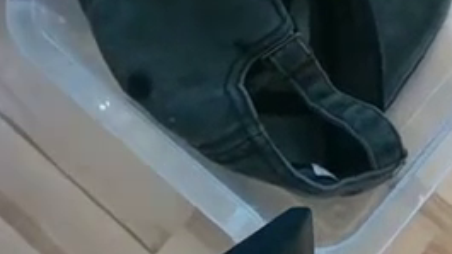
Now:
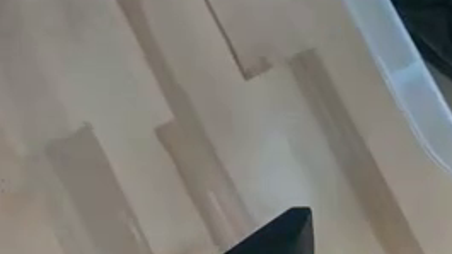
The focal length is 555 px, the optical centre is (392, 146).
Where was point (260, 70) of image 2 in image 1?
[162, 242]
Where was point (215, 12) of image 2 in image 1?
[106, 208]
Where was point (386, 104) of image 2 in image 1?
hidden
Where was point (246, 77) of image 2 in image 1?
[153, 252]
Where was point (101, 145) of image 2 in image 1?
out of view
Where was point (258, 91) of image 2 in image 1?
out of view
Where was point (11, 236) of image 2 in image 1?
out of view
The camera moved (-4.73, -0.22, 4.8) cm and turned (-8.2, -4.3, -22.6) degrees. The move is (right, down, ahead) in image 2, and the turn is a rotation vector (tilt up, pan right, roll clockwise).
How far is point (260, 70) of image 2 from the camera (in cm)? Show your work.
Same point in image 1: (162, 242)
Lens distortion: small
Corrected for the turn = (162, 242) rotated by (8.2, 4.3, 22.6) degrees = (206, 78)
Shift in x = 206 - 260 = -54 px
Pixels from centre = 206 - 392 = -186 px
Depth = (focal length * move right - pixels from centre * move ahead) / shift = (555 * (-4.73) - (-186) * 4.8) / (-54) = (-2625.15 - (-892.8)) / (-54) = -1732.35 / (-54) = 32.1 cm
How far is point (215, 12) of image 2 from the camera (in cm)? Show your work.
Same point in image 1: (106, 208)
Lens distortion: small
Corrected for the turn = (106, 208) rotated by (8.2, 4.3, 22.6) degrees = (167, 26)
Shift in x = 167 - 215 = -48 px
Pixels from centre = 167 - 392 = -225 px
Depth = (focal length * move right - pixels from centre * move ahead) / shift = (555 * (-4.73) - (-225) * 4.8) / (-48) = (-2625.15 - (-1080)) / (-48) = -1545.15 / (-48) = 32.2 cm
